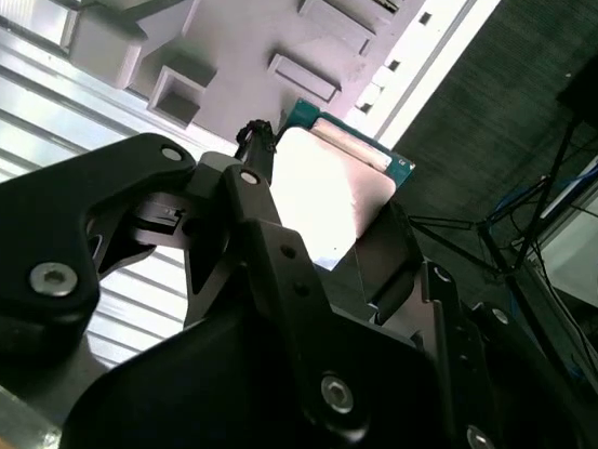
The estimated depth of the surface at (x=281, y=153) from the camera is 5.4 inches.
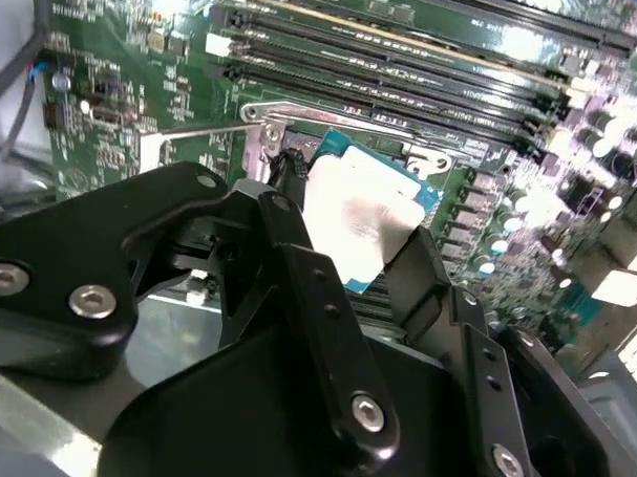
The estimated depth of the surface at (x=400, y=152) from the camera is 7.9 inches.
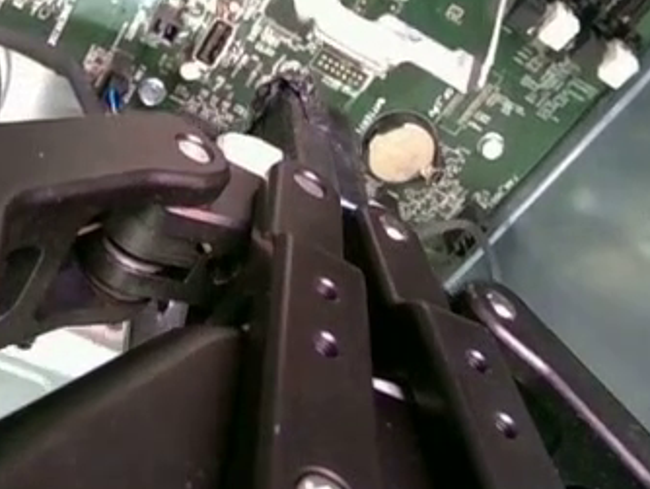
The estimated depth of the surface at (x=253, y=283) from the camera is 3.8 inches.
